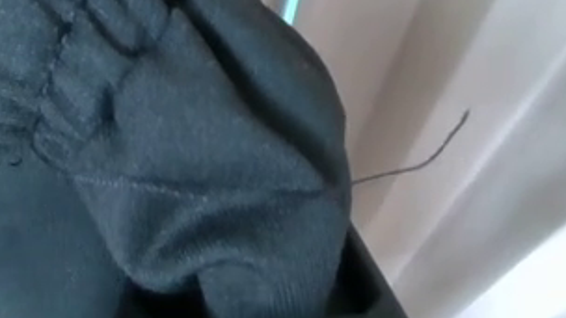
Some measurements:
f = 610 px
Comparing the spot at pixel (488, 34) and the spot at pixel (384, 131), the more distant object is the spot at pixel (384, 131).
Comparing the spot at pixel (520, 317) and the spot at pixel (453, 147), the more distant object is the spot at pixel (520, 317).
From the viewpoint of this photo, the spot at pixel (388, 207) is 88.5 centimeters away.
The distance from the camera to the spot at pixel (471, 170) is 84.2 centimeters.
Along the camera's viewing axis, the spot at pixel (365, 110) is 86.3 centimeters out.
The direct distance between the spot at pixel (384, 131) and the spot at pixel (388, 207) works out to 12.3 centimeters.
